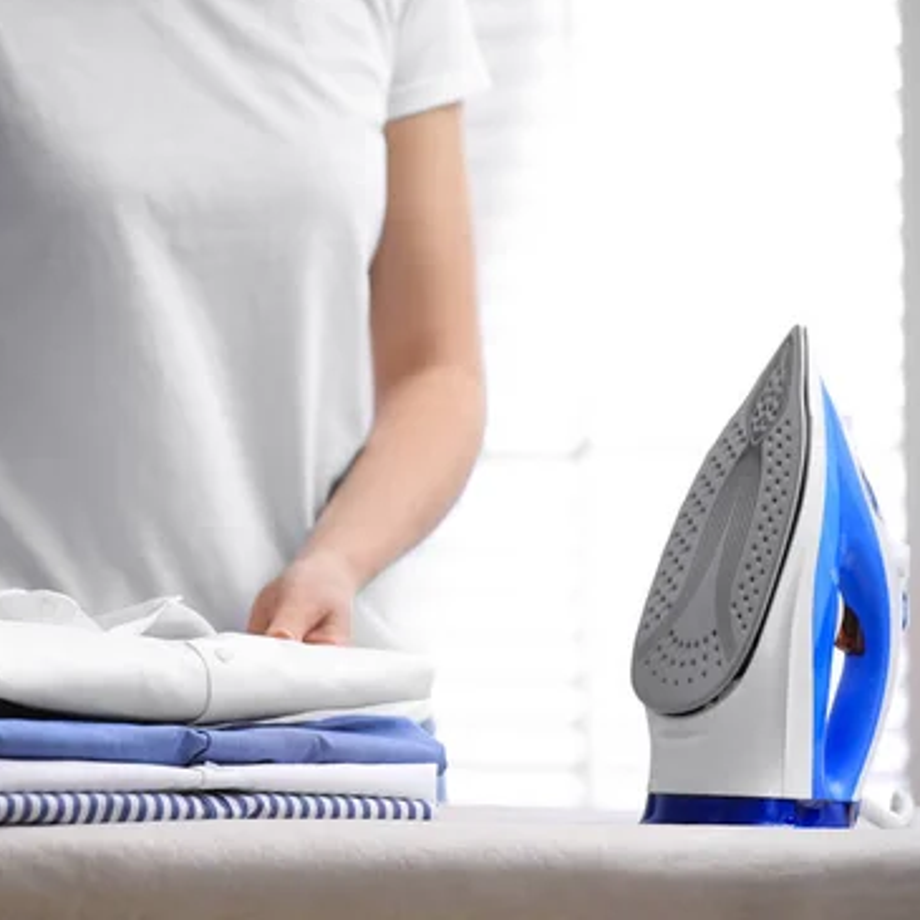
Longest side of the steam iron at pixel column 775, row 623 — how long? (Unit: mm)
275 millimeters
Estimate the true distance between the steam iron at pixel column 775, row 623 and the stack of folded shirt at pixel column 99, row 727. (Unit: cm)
38.0 centimeters
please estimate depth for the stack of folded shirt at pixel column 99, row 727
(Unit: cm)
149.3 centimeters
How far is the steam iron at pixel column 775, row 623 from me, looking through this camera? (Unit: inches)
62.1 inches
